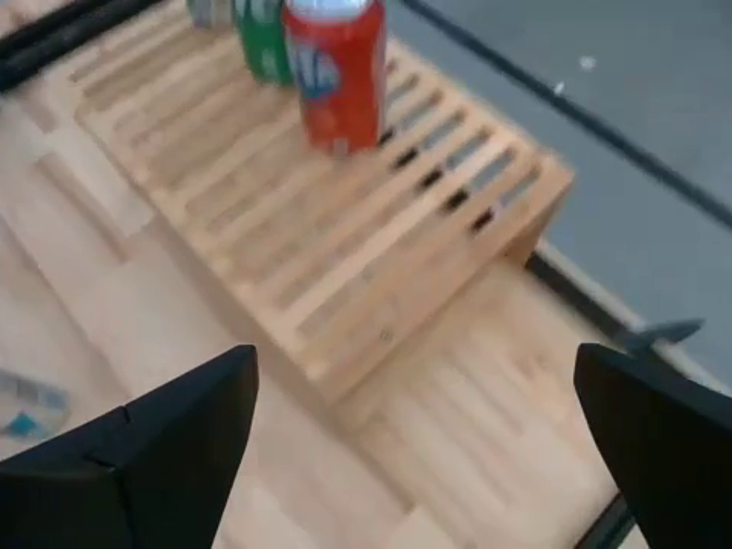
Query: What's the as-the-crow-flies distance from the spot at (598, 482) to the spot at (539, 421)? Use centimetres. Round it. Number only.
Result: 7
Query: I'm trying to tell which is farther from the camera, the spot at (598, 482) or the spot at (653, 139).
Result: spot at (653, 139)
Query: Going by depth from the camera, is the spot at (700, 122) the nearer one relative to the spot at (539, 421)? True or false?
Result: False
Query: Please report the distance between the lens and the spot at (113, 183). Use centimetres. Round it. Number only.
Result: 60
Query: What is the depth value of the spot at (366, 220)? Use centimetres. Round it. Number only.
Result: 37
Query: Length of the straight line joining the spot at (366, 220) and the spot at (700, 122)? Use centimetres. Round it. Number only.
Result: 177
